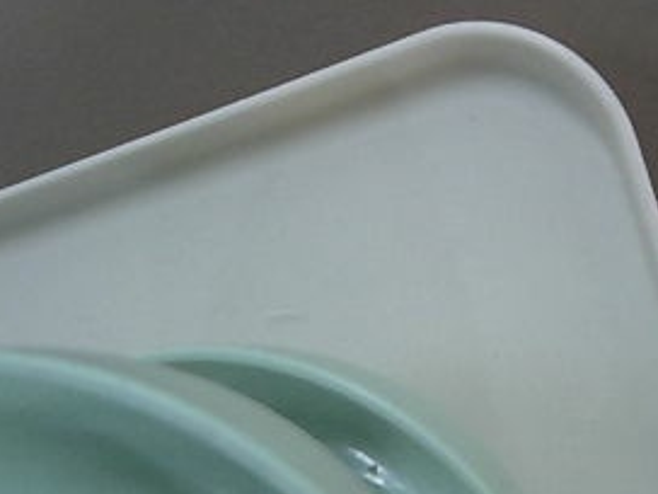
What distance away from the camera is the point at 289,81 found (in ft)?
0.834

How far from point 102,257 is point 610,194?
0.124 meters

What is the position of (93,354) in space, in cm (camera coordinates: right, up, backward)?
(-5.7, -2.6, -27.6)

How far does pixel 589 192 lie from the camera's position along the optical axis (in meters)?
0.228

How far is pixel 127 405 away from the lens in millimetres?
202

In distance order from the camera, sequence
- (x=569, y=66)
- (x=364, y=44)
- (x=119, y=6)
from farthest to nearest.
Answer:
(x=119, y=6) > (x=364, y=44) > (x=569, y=66)

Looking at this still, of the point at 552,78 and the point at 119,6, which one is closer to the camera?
the point at 552,78

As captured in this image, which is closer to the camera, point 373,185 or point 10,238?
point 373,185

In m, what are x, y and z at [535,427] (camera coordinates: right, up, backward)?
(0.044, -0.039, -0.239)

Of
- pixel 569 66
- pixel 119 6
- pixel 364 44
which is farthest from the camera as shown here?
pixel 119 6

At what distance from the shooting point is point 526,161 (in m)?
0.233

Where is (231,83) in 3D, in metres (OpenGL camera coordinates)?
(-0.023, 0.038, -0.260)

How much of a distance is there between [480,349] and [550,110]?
54 millimetres

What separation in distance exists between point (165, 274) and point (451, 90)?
0.083m

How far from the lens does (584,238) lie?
23.0 centimetres

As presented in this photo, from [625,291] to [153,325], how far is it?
113mm

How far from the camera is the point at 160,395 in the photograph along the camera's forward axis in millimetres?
204

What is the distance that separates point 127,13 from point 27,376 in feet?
0.340

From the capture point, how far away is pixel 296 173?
0.834 ft

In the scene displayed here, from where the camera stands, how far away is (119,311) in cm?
27.6

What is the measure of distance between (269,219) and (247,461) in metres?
0.072

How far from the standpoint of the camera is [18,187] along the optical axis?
280 millimetres

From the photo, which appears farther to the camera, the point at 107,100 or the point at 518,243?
the point at 107,100
